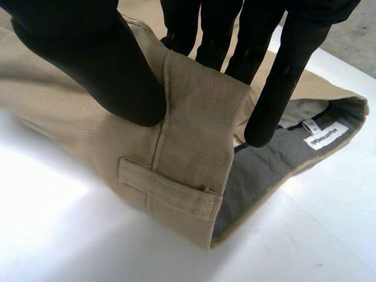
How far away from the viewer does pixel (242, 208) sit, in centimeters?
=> about 16.5 centimeters
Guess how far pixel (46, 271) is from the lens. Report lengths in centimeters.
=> about 11.0 centimeters
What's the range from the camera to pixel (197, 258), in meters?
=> about 0.135 meters
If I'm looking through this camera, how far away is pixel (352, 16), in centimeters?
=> about 54.0 centimeters
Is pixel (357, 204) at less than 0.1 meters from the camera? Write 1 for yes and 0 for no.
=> 0
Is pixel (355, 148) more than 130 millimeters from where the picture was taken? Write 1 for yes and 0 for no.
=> 1
